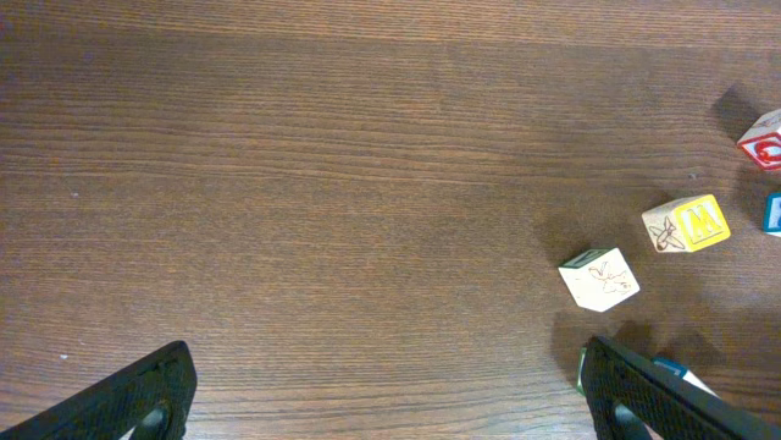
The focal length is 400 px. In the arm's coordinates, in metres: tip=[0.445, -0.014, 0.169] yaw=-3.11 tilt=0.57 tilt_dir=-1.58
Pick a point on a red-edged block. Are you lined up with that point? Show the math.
Red-edged block: pixel (760, 141)
Going straight down, the gripper lands at: (383, 299)
Error right in the image ≈ 0.263 m
Error up in the image ≈ 0.111 m
Image right, in the arm's axes = (cos(yaw), sin(yaw)) = (cos(-3.11), sin(-3.11)) = (-1.000, -0.032)
Image up, in the arm's axes = (-sin(yaw), cos(yaw)) = (0.032, -1.000)
Move = error right × image right + error up × image up = 0.263 × (-1.000, -0.032) + 0.111 × (0.032, -1.000) = (-0.259, -0.119) m
Goal = tip + move = (0.445, -0.014) + (-0.259, -0.119) = (0.186, -0.133) m
Length of the move = √((-0.259)² + (-0.119)²) = 0.285 m
Lined up (within 0.02 m)? 0.285 ≥ 0.02, so no
